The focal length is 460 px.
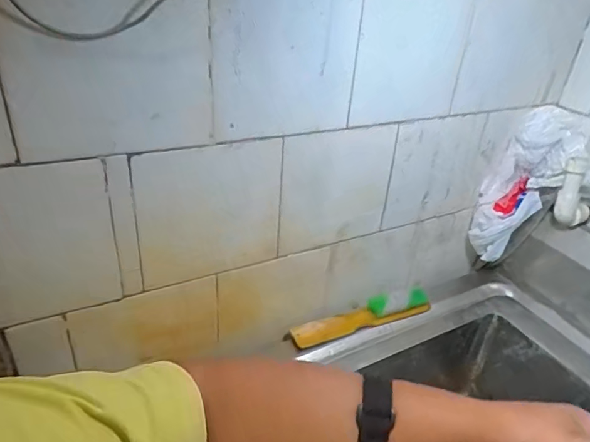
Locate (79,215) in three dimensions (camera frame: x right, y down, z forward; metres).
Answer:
(-0.186, -0.005, 0.403)

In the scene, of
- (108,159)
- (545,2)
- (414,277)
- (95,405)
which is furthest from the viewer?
(414,277)

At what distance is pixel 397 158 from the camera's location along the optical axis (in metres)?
0.558

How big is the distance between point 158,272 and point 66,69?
0.212 metres

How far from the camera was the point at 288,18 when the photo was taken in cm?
41.2

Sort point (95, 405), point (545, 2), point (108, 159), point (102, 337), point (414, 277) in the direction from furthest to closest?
point (414, 277) > point (545, 2) > point (102, 337) > point (108, 159) > point (95, 405)

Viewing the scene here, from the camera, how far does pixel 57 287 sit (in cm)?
42.7

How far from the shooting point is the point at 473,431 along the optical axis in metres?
0.327

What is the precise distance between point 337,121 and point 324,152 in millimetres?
37

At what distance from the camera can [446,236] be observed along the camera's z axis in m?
0.681

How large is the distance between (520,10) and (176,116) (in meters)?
0.430

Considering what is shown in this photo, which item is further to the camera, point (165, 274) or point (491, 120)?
point (491, 120)

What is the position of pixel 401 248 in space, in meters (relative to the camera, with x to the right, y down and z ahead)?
(0.150, 0.038, 0.636)

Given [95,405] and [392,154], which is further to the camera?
[392,154]

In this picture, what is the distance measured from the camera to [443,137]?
573mm

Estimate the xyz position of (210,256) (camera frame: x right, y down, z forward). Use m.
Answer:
(-0.091, 0.038, 0.499)

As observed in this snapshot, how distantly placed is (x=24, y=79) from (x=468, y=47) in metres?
0.448

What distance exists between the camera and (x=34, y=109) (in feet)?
1.164

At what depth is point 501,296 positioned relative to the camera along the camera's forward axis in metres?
0.693

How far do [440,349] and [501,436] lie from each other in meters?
0.320

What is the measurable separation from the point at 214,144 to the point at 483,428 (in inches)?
12.98

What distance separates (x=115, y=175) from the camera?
408mm
